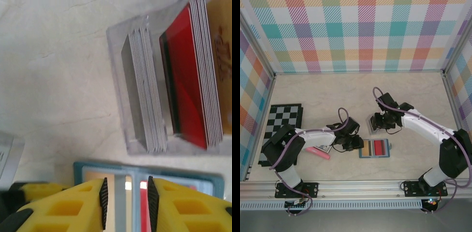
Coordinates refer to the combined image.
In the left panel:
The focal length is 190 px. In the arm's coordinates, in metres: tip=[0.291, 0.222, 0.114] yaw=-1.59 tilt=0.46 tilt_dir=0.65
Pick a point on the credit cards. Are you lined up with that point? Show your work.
Credit cards: at (184, 77)
Going straight down, the gripper lands at: (157, 140)
Offset right in the image ~ 0.026 m
Offset up in the image ~ 0.058 m
Image right, in the arm's axes = (cos(yaw), sin(yaw)) = (cos(-1.59), sin(-1.59)) = (-0.019, -1.000)
Image up, in the arm's axes = (-sin(yaw), cos(yaw)) = (1.000, -0.019)
Move = offset right * image right + offset up * image up = 0.026 * (-0.019, -1.000) + 0.058 * (1.000, -0.019) = (0.058, -0.027) m
New position = tip + move = (0.291, 0.222) + (0.058, -0.027) = (0.349, 0.195) m
Length of the move = sqrt(0.058**2 + (-0.027)**2) = 0.064 m
Lined up (within 0.02 m)? 0.064 >= 0.02, so no
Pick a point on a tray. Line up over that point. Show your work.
Tray: at (117, 73)
Going straight down, the gripper lands at: (157, 140)
Offset right in the image ~ -0.041 m
Offset up in the image ~ 0.068 m
Image right, in the arm's axes = (cos(yaw), sin(yaw)) = (cos(-1.59), sin(-1.59)) = (-0.019, -1.000)
Image up, in the arm's axes = (-sin(yaw), cos(yaw)) = (1.000, -0.019)
Move = offset right * image right + offset up * image up = -0.041 * (-0.019, -1.000) + 0.068 * (1.000, -0.019) = (0.069, 0.040) m
New position = tip + move = (0.291, 0.222) + (0.069, 0.040) = (0.360, 0.262) m
Length of the move = sqrt(0.069**2 + 0.040**2) = 0.080 m
Already lined up (within 0.02 m)? 0.080 >= 0.02, so no
